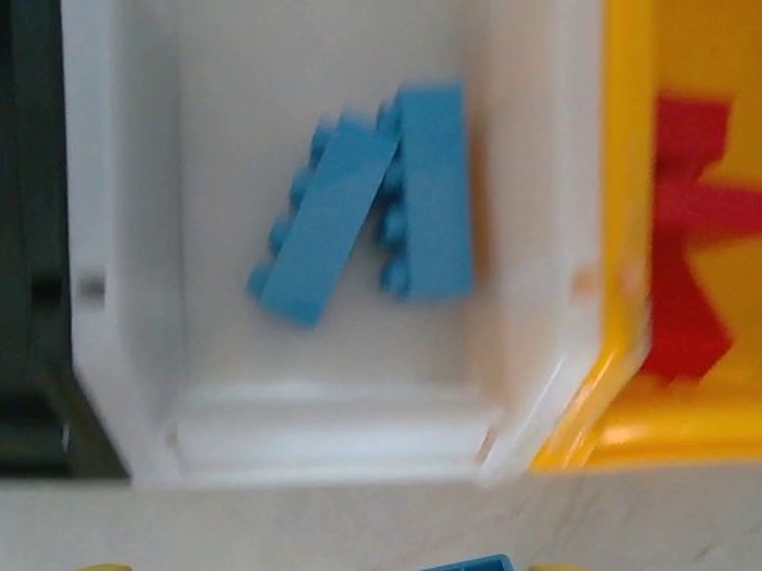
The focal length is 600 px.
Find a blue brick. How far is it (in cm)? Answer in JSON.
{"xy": [423, 232], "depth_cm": 17.8}
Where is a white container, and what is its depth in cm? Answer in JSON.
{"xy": [197, 98], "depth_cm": 20.3}
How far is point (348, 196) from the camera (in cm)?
17.8
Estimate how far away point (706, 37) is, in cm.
21.1
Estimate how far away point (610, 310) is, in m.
0.138
